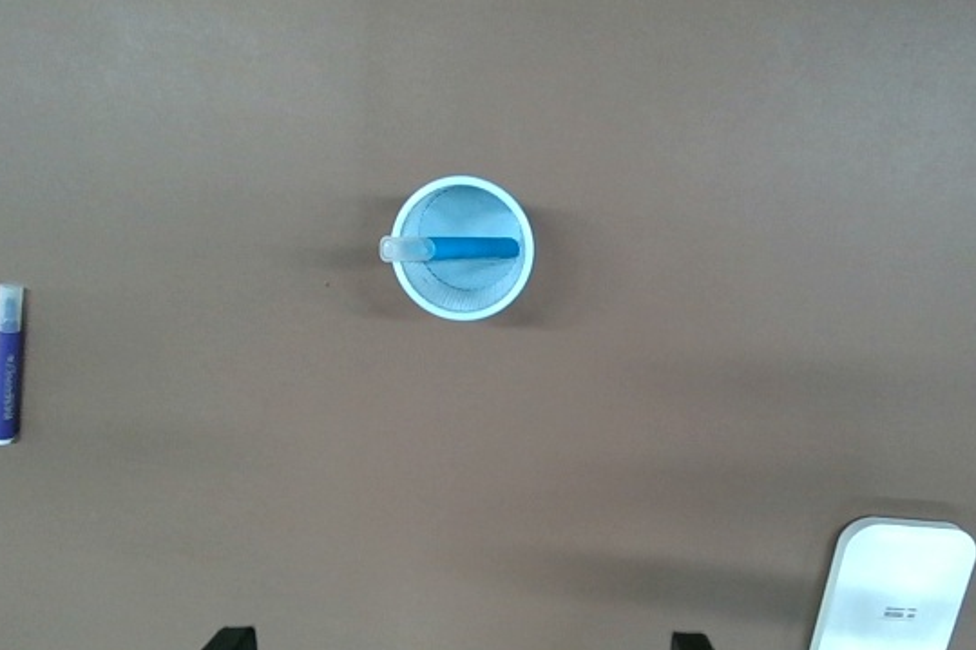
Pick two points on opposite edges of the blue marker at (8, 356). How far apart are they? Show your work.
True span ≈ 13.0 cm
Opposite edges: (4, 444), (12, 285)
Span in pixels = √((12 - 4)² + (444 - 285)²) = 159 px
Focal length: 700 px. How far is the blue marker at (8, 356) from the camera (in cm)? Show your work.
Depth = focal length · true span / span in pixels = 700 · 13.0 / 159 = 57.2 cm
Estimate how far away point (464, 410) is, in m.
0.573
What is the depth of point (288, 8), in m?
0.485
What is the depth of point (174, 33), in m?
0.488
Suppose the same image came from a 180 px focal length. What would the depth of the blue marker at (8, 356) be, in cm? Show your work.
Depth = focal length · true span / span in pixels = 180 · 13.0 / 159 = 14.7 cm
